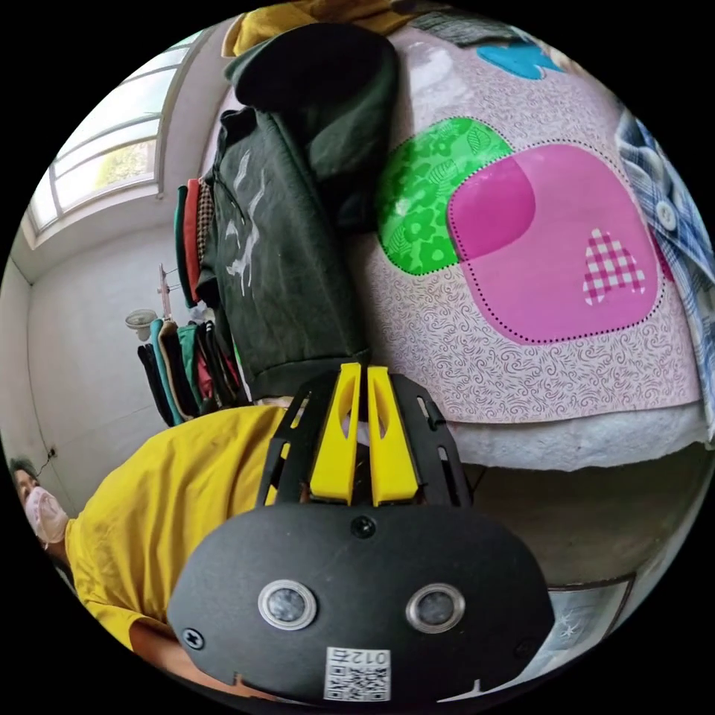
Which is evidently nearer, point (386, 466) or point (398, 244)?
point (386, 466)

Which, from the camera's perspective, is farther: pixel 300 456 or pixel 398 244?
pixel 398 244

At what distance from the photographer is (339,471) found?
0.063 meters

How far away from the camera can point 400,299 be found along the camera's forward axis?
0.183m

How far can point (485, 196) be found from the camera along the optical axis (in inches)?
4.03

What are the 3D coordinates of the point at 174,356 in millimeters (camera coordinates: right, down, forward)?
(-827, -43, 708)

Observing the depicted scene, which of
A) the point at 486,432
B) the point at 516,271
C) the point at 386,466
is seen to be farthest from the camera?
the point at 486,432

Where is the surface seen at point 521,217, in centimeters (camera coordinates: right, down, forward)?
(10.9, -9.9, 9.1)

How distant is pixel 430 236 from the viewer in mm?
144

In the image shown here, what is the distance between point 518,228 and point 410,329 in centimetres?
12.2

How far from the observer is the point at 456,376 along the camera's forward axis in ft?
0.525

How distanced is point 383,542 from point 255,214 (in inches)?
18.25

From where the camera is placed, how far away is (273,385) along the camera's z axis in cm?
44.8

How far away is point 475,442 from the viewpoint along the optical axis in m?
0.166

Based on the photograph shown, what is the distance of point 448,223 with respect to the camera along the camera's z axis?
130mm

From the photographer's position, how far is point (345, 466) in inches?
2.54

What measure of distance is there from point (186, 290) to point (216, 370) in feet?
1.331

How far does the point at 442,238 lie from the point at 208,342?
3.224 feet

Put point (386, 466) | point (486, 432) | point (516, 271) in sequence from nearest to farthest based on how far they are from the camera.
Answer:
point (386, 466) → point (516, 271) → point (486, 432)

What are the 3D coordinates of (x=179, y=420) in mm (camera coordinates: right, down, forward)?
(-824, 247, 714)

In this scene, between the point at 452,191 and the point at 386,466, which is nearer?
the point at 386,466

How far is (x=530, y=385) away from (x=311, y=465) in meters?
0.148

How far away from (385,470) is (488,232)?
16.1 cm
